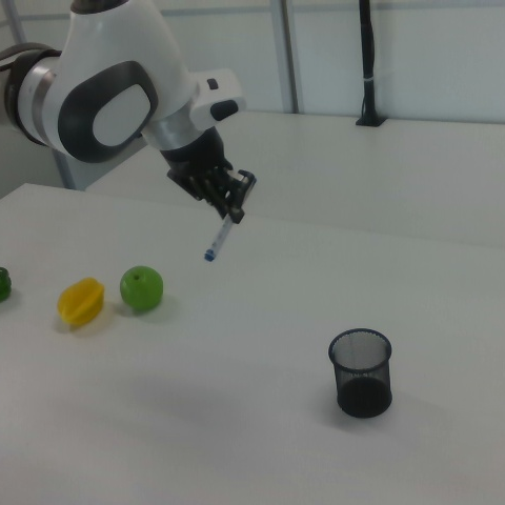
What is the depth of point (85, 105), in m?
0.613
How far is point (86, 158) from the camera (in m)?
0.649
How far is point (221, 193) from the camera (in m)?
0.840
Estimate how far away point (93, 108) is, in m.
0.615
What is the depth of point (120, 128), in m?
0.644
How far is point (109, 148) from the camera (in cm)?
64.8
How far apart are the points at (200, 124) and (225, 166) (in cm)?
8.8
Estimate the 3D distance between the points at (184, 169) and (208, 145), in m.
0.043
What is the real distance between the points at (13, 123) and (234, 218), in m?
0.315
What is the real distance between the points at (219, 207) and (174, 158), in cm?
14.1
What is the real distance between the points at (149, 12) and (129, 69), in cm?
6.2
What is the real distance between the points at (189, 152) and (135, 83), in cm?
13.8
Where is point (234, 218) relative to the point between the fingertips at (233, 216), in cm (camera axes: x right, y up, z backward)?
0.3, -0.4, 2.2
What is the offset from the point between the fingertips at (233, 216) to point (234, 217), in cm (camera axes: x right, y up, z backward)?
0.3, -0.3, 2.3
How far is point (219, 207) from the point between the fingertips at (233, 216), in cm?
2.7
